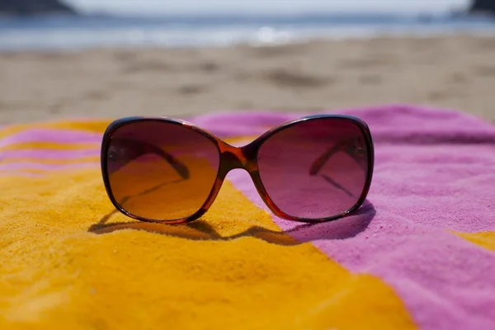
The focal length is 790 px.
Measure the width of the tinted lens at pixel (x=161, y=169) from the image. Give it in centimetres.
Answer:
approx. 6.0 cm
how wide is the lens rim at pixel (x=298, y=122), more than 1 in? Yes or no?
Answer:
yes
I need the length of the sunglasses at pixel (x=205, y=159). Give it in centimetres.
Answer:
approx. 14.8 cm
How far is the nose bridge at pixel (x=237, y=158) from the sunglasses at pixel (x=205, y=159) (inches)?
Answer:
approx. 0.7 in
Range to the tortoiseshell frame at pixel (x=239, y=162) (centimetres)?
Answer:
approx. 42.3 cm
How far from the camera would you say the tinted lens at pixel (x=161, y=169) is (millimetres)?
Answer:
approx. 436 mm
